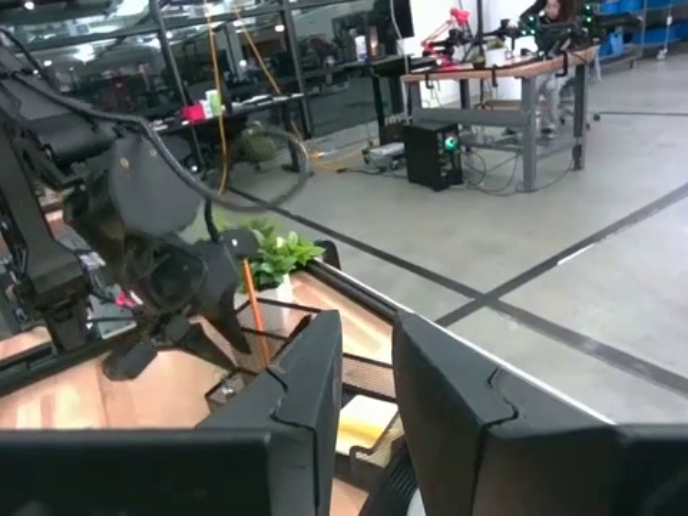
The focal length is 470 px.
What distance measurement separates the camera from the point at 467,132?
11.837 feet

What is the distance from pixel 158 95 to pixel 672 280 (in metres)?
4.264

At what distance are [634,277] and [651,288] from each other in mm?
111

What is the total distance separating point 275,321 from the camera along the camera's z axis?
20.09 inches

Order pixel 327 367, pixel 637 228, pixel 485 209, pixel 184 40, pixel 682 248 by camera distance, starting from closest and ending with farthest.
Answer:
pixel 327 367, pixel 682 248, pixel 637 228, pixel 485 209, pixel 184 40

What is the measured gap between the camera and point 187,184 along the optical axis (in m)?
0.366

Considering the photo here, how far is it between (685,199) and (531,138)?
95.8 cm

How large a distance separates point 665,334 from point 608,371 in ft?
1.095

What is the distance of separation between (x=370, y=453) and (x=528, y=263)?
86.72 inches

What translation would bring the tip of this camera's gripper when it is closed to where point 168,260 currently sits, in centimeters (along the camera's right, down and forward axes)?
(-16.0, -1.6, 29.0)

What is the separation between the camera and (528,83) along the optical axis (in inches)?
119.08

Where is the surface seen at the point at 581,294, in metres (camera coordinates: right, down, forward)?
(1.050, 0.161, 2.092)

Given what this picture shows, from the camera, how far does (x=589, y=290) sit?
83.30 inches

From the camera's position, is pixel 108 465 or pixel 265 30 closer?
pixel 108 465

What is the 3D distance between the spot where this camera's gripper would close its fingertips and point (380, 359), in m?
0.459

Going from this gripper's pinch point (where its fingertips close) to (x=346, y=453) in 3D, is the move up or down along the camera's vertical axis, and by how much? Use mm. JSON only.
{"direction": "down", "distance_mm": 159}

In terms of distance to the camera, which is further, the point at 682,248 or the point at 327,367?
the point at 682,248

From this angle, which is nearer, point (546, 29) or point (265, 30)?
point (546, 29)

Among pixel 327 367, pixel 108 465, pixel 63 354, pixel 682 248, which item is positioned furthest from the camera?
pixel 682 248

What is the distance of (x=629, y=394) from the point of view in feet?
5.064

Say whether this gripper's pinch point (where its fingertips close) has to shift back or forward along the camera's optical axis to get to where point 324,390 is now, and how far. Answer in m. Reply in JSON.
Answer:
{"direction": "back", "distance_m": 0.042}

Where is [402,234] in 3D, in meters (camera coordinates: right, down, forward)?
(0.369, -0.153, 3.009)

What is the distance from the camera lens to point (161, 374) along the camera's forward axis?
1.974 feet

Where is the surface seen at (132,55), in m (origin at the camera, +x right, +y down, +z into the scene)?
(-1.950, -1.869, 4.190)

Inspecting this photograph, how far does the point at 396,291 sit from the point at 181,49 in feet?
11.200

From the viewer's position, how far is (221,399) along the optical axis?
1.611 feet

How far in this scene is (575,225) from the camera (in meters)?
2.702
